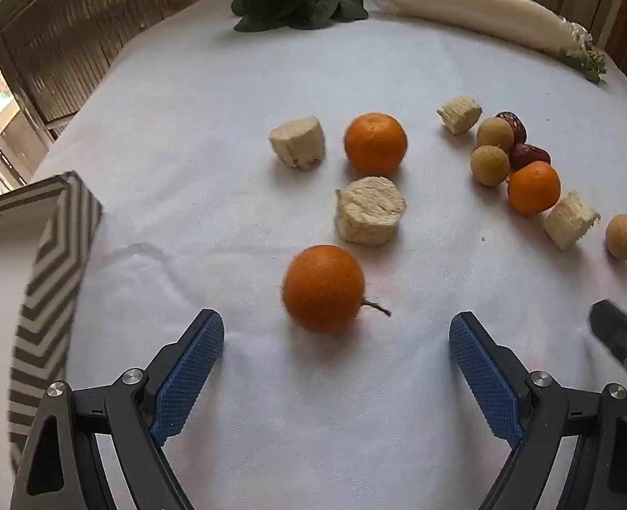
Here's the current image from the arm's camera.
1. The spot at (352, 75) — depth (millimetres)? No need to be exact. Answer in a sentence.
The camera is 202 millimeters from the spot at (352, 75).
2. Now determine: the spot at (508, 0) or the spot at (426, 330), which is farther from the camera? Answer in a sentence.
That would be the spot at (508, 0).
3. Is the spot at (384, 355) farther from the camera than the spot at (219, 86)? (Y/N)
N
4. How distant is the spot at (508, 0) from the spot at (426, 330) (millimetres)? No need to be exact. Tell me briefly.
383 millimeters
